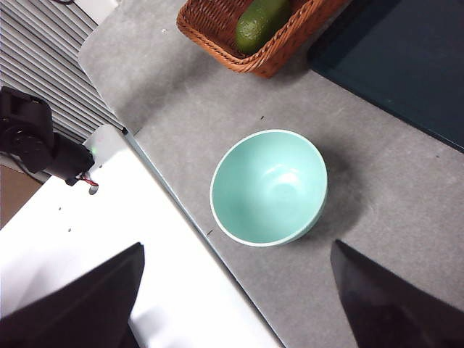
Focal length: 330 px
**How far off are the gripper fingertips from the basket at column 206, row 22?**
448 mm.

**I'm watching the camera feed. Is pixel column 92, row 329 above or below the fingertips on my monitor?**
Below.

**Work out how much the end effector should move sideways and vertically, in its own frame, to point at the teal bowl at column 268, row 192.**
Right 34 mm / down 82 mm.

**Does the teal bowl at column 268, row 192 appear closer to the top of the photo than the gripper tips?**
Yes.

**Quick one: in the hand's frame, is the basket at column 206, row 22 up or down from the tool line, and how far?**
Up 105 mm.

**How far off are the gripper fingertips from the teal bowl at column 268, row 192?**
248 mm.

